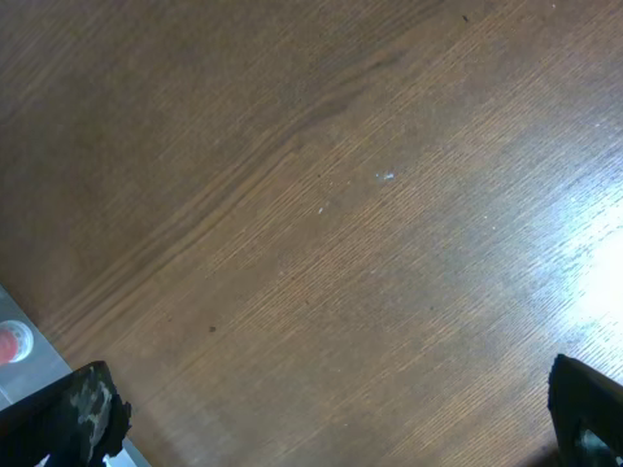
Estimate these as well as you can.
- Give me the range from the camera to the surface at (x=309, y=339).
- Roughly 0.332 meters.
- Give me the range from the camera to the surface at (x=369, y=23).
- Roughly 0.305 meters.
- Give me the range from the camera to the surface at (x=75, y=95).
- Roughly 0.332 meters.
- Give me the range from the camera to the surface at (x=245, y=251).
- Roughly 0.330 meters.
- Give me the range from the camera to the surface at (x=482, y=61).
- Roughly 0.300 meters.
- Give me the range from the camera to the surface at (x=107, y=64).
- Roughly 0.327 meters.
